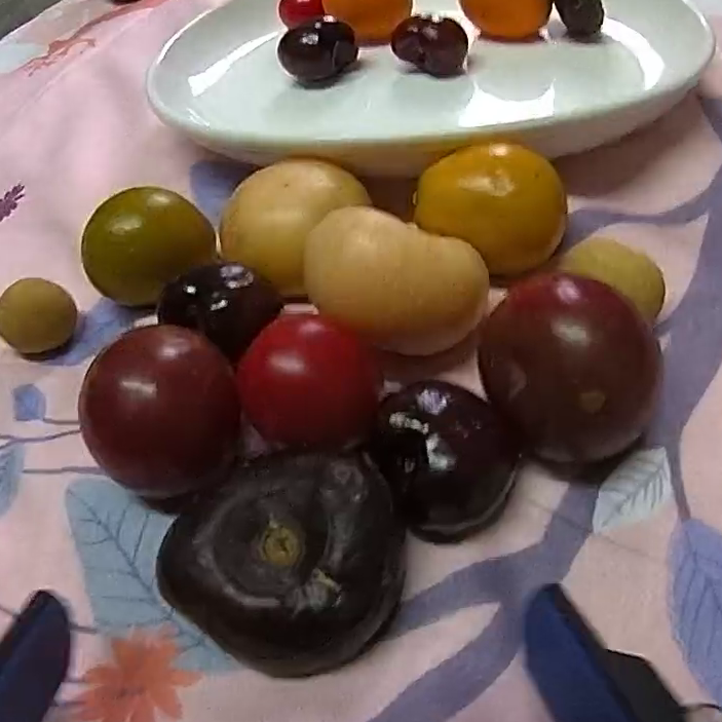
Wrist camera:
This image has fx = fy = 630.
Question: With image rows numbered from the top starting at zero, is the row number of the dark fruit seen at <282, 562> larger than that of the red cherry tomato seen at <310, 386>?
Answer: yes

Question: After turning this image 90 degrees to the left, is the white plate seen at <551, 93> in the bottom or top half?
Answer: top

